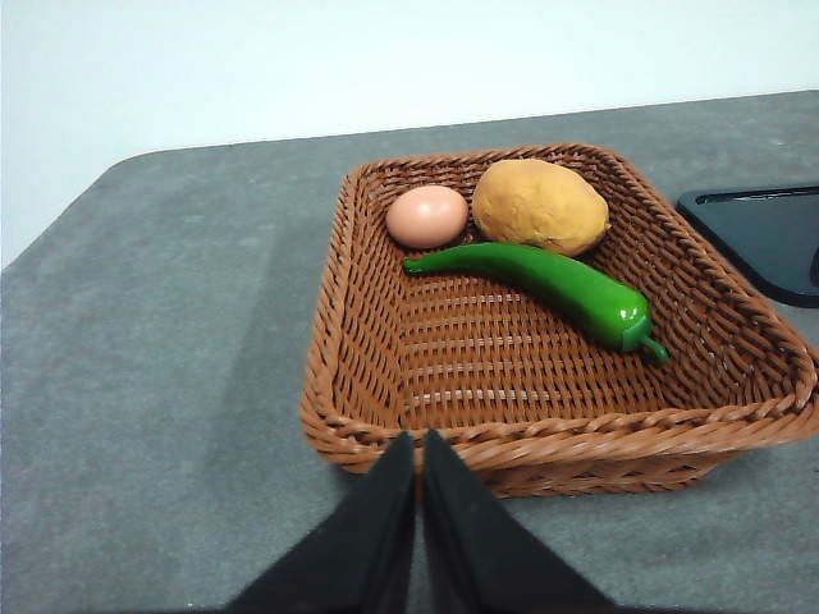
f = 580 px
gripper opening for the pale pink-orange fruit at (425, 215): 5.7 cm
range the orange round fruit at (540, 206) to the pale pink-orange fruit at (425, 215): 7.9 cm
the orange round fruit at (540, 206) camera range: 36.0 cm
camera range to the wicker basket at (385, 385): 28.6 cm
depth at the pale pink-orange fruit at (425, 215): 39.5 cm
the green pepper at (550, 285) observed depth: 32.5 cm
